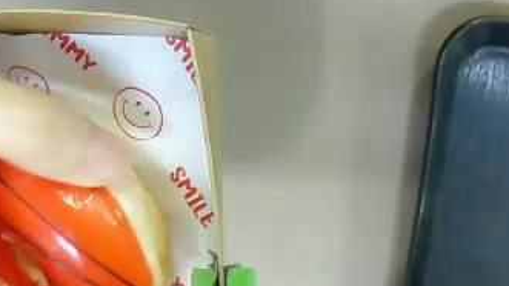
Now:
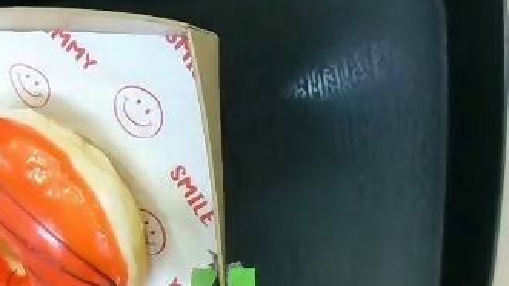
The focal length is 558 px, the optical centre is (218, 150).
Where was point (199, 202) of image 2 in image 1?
moved
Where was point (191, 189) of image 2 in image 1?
moved
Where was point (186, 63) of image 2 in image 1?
moved
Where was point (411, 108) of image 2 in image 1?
out of view
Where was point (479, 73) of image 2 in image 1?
out of view
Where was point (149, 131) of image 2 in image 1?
moved
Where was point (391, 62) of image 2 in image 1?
out of view
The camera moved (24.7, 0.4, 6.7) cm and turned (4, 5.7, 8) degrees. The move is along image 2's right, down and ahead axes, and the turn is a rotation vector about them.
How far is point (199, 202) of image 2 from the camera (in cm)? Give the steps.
Match in image 1: it moved, so can't triangulate
Depth by eye ~ 16.0 cm
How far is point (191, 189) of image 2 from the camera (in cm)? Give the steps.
Match in image 1: it moved, so can't triangulate
Depth by eye ~ 15.9 cm
